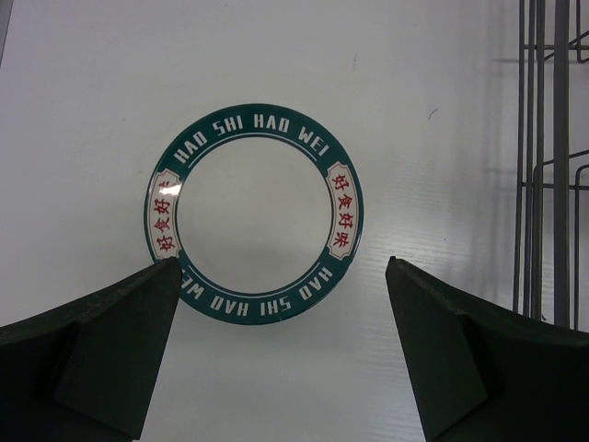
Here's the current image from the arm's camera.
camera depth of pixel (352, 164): 30.3 cm
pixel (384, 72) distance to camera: 30.9 cm
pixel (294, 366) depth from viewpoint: 29.0 cm
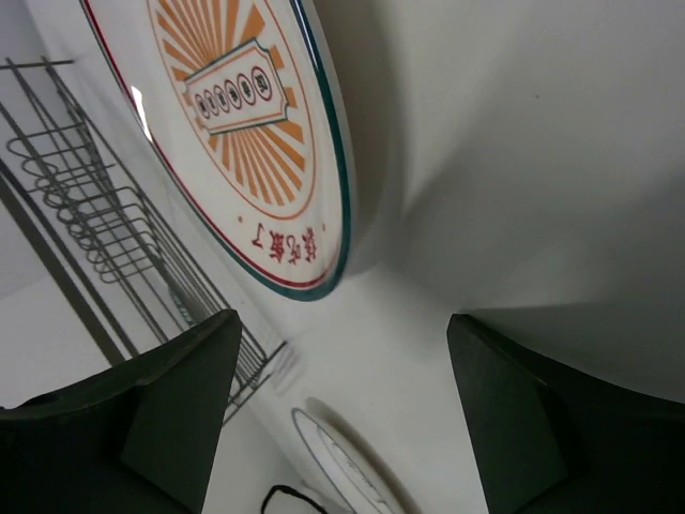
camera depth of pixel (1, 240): 80.9 cm
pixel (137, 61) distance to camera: 24.0 cm
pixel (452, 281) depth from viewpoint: 13.6 cm
